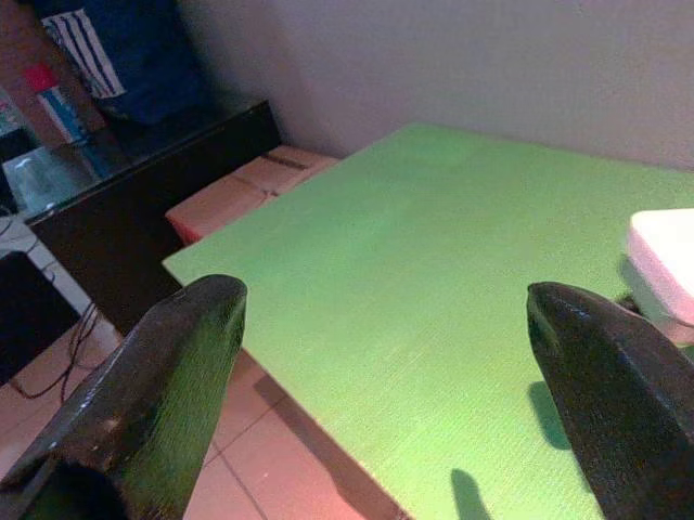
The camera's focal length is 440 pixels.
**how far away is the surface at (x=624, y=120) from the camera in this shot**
0.494 m

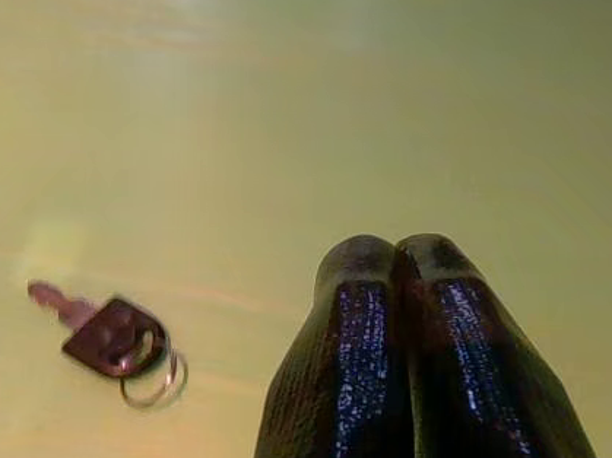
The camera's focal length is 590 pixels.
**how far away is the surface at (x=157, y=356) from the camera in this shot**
0.158 m

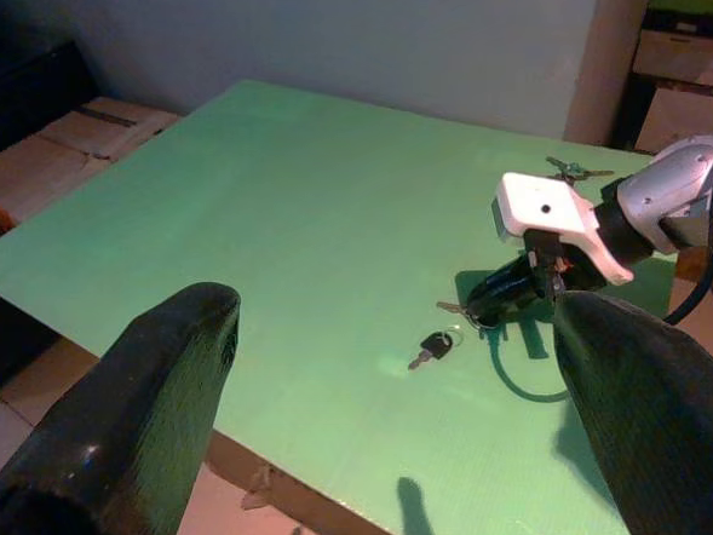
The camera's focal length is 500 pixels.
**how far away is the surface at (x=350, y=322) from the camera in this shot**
0.410 m

